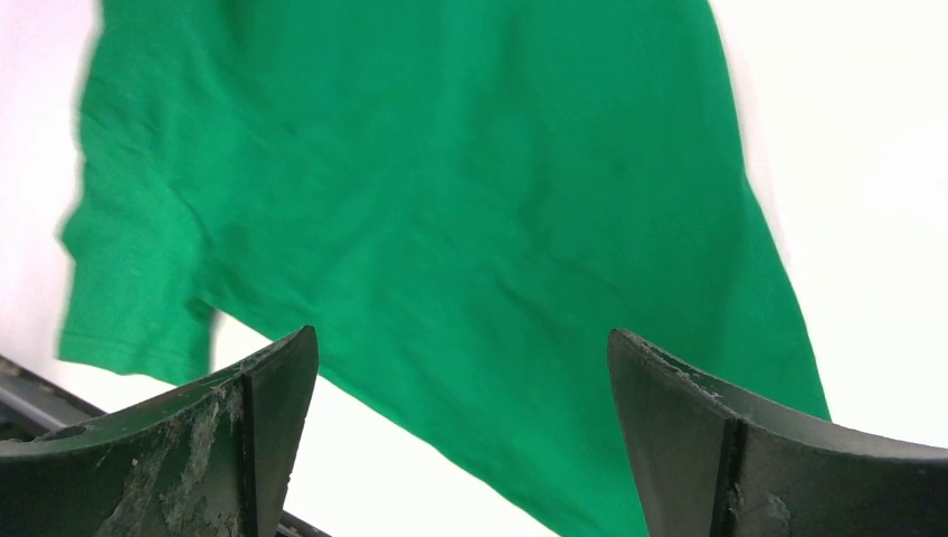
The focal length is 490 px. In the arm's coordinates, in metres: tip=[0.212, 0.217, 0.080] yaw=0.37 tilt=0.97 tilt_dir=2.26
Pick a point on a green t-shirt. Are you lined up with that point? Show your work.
Green t-shirt: pixel (433, 178)
Spot straight below the gripper: (529, 323)
Offset right in the picture ≈ -0.047 m
Offset up in the picture ≈ 0.067 m
Picture right, in the arm's axes = (cos(yaw), sin(yaw)) = (cos(0.37), sin(0.37)) = (0.932, 0.362)
Picture up, in the arm's axes = (-sin(yaw), cos(yaw)) = (-0.362, 0.932)
Move = offset right * picture right + offset up * picture up = -0.047 * (0.932, 0.362) + 0.067 * (-0.362, 0.932) = (-0.068, 0.045) m
New position = tip + move = (0.212, 0.217) + (-0.068, 0.045) = (0.144, 0.262) m
Length of the move = sqrt((-0.068)^2 + 0.045^2) = 0.082 m
Lined up (within 0.02 m)? 0.082 >= 0.02, so no
